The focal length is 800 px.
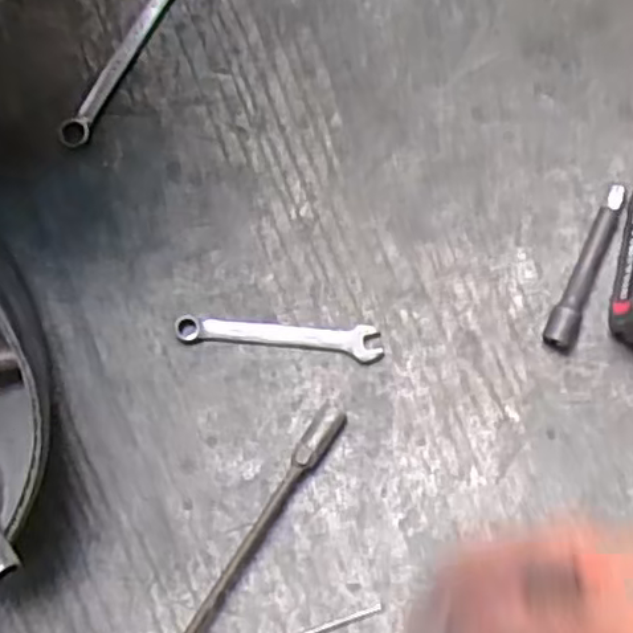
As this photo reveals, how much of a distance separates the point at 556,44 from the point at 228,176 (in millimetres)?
269

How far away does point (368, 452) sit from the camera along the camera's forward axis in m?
0.59

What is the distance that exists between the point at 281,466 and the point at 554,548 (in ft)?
0.96

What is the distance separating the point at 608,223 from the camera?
0.59 meters

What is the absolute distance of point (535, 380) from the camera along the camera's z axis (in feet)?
1.95

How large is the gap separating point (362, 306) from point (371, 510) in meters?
0.15

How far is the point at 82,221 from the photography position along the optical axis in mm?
607

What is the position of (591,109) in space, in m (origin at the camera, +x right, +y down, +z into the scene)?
(0.206, -0.156, 0.601)

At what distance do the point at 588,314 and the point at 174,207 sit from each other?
12.57 inches

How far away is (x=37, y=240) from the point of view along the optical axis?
0.61 metres

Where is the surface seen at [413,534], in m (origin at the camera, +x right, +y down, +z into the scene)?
(0.071, 0.159, 0.593)

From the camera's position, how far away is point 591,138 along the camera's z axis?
60.0cm

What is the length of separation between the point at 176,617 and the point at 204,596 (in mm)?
25

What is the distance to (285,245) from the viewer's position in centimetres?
60.4

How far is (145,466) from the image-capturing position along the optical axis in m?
0.60

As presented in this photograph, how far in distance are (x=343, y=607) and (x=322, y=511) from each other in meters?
0.07

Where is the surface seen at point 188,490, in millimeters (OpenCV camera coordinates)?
(-95, 129, 599)

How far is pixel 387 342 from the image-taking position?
1.959 feet
